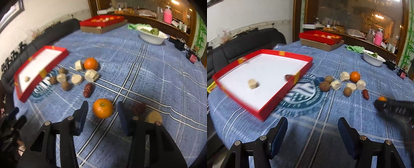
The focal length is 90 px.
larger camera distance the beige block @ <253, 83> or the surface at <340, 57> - the surface at <340, 57>
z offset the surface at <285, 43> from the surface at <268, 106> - 1177mm
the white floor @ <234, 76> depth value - 238mm
